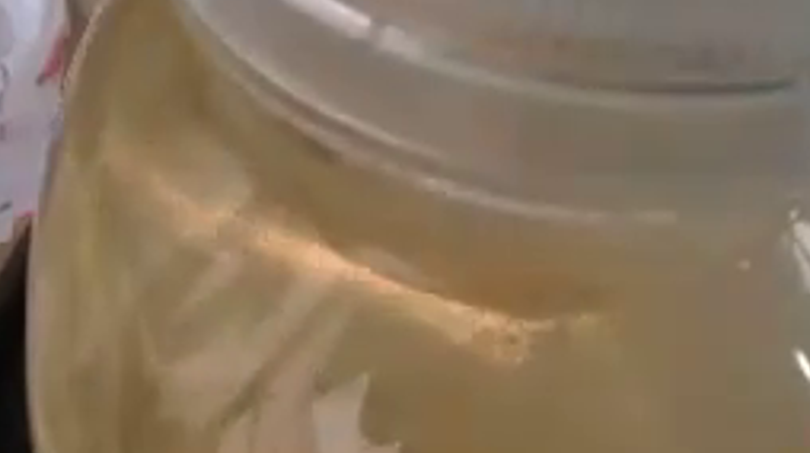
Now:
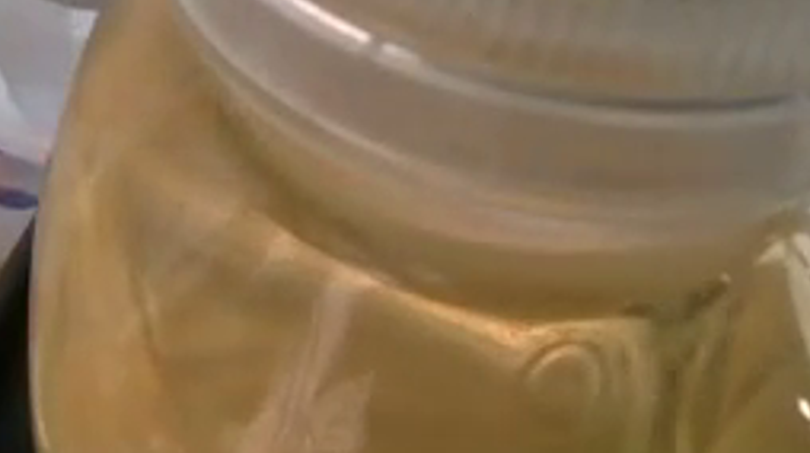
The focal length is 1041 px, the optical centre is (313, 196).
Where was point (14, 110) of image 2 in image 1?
out of view
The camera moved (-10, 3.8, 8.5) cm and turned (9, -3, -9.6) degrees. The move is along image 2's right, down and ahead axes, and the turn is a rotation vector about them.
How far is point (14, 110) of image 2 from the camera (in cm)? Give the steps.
Same point in image 1: out of view, so can't triangulate
Estimated depth ≈ 20.2 cm
